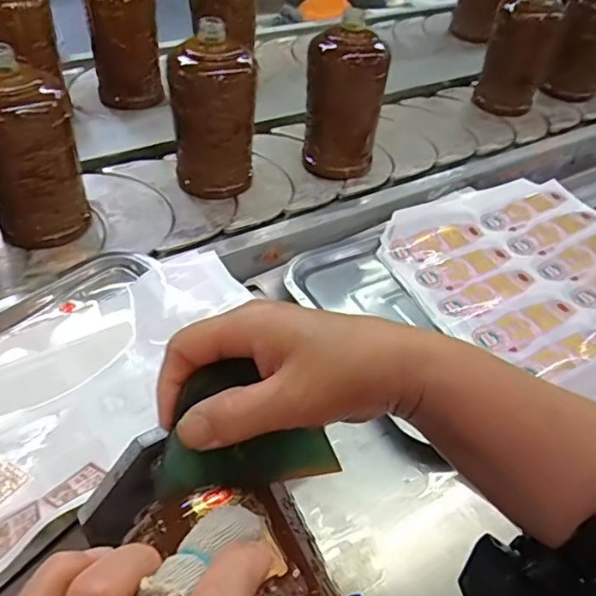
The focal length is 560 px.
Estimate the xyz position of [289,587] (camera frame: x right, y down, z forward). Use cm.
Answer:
(-0.4, 12.2, 23.5)

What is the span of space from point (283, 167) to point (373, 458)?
411 mm

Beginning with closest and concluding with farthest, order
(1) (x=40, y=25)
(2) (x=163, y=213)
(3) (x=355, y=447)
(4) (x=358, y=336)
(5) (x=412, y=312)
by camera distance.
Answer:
1. (4) (x=358, y=336)
2. (3) (x=355, y=447)
3. (5) (x=412, y=312)
4. (2) (x=163, y=213)
5. (1) (x=40, y=25)

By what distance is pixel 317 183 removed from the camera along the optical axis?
70.1cm

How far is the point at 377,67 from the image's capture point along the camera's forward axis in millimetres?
636

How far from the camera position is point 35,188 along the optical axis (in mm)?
529

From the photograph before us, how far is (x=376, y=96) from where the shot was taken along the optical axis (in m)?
0.658

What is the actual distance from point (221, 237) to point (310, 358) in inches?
15.20

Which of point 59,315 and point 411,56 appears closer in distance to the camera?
point 59,315

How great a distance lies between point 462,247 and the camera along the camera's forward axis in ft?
2.152

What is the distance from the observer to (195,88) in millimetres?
564

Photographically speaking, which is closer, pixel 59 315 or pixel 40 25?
pixel 59 315

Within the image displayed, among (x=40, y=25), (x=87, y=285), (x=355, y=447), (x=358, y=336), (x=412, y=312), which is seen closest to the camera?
(x=358, y=336)

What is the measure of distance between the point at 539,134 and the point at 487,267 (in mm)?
359

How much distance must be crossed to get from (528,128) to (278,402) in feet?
2.657

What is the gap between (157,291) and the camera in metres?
0.486

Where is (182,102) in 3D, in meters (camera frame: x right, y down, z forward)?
(-0.121, -0.204, 0.586)

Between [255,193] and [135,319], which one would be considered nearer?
[135,319]

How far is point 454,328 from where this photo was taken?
547 millimetres

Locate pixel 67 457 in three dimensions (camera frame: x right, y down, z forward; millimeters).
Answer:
(-153, 106, 372)

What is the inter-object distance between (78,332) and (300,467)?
27.0 centimetres

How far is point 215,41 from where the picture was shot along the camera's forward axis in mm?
574

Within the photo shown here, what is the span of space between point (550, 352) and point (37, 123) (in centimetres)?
51.0
